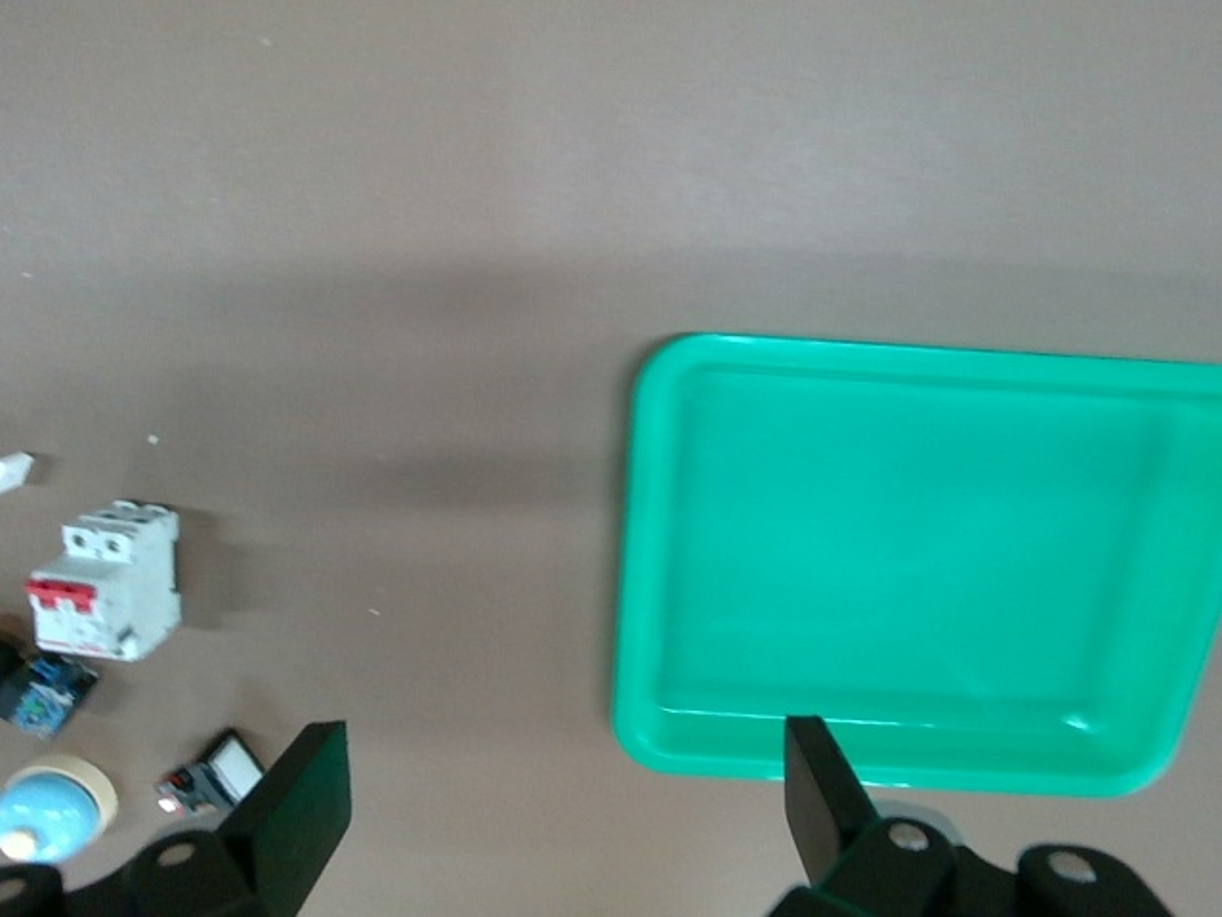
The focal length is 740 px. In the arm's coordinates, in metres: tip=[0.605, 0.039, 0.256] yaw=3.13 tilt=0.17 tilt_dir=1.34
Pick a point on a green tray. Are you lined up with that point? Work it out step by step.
Green tray: at (944, 553)
Where the gripper would land: (608, 440)
Gap right in the image ~ 0.194 m
Gap up in the image ~ -0.069 m
Image right, in the arm's axes = (cos(yaw), sin(yaw)) = (cos(3.13), sin(3.13)) = (-1.000, 0.012)
Image up, in the arm's axes = (-sin(yaw), cos(yaw)) = (-0.012, -1.000)
Move = gap right * image right + gap up * image up = 0.194 * (-1.000, 0.012) + (-0.069) * (-0.012, -1.000) = (-0.193, 0.071) m
New position = tip + move = (0.605, 0.039) + (-0.193, 0.071) = (0.412, 0.110) m
Distance to move = sqrt((-0.193)**2 + 0.071**2) = 0.206 m
Lined up (within 0.02 m)? 0.206 >= 0.02, so no
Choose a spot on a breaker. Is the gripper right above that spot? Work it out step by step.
Breaker: at (104, 600)
Where the gripper would land: (608, 440)
Gap right in the image ~ -0.256 m
Gap up in the image ~ -0.069 m
Image right, in the arm's axes = (cos(yaw), sin(yaw)) = (cos(3.13), sin(3.13)) = (-1.000, 0.012)
Image up, in the arm's axes = (-sin(yaw), cos(yaw)) = (-0.012, -1.000)
Move = gap right * image right + gap up * image up = -0.256 * (-1.000, 0.012) + (-0.069) * (-0.012, -1.000) = (0.257, 0.066) m
New position = tip + move = (0.605, 0.039) + (0.257, 0.066) = (0.862, 0.105) m
Distance to move = sqrt(0.257**2 + 0.066**2) = 0.265 m
Lined up (within 0.02 m)? 0.265 >= 0.02, so no
